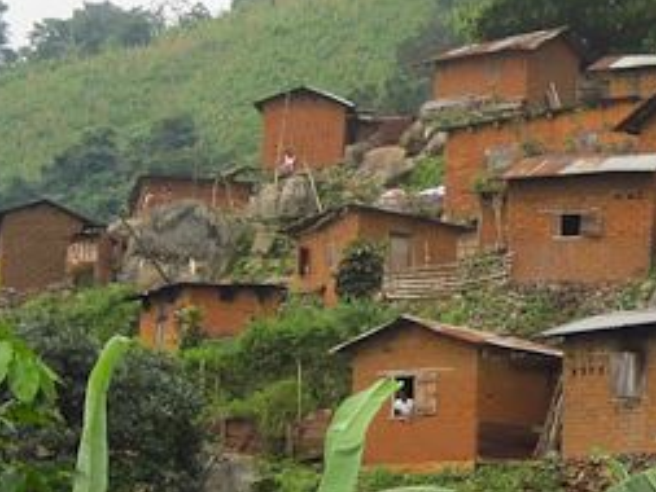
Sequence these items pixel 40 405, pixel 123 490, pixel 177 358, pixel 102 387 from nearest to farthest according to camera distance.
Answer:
1. pixel 40 405
2. pixel 102 387
3. pixel 123 490
4. pixel 177 358

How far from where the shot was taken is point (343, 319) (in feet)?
142

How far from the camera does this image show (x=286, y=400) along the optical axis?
4052cm

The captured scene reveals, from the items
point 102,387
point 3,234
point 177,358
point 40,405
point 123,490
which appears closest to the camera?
point 40,405

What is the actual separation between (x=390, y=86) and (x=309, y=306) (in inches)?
1271

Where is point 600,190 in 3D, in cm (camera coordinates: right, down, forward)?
(539, -111, 4282)

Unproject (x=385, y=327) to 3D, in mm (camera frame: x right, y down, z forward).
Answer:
(1012, 1445, 38499)

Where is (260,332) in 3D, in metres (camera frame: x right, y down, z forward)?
(-1.31, 1.72, 43.12)

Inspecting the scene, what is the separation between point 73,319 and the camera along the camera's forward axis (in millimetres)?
48808

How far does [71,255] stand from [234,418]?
577 inches

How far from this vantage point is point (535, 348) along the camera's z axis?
38.2m

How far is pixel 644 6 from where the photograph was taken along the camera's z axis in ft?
190

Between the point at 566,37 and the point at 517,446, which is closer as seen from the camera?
the point at 517,446

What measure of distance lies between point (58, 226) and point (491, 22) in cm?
1317

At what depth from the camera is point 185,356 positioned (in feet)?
144

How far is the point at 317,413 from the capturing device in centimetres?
4023

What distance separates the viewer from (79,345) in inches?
1463

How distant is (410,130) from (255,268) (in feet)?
24.4

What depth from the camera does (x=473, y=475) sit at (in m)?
36.7

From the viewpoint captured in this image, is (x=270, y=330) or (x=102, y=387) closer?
(x=102, y=387)

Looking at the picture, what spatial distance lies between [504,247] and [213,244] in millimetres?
9881

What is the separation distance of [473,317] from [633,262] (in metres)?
3.42
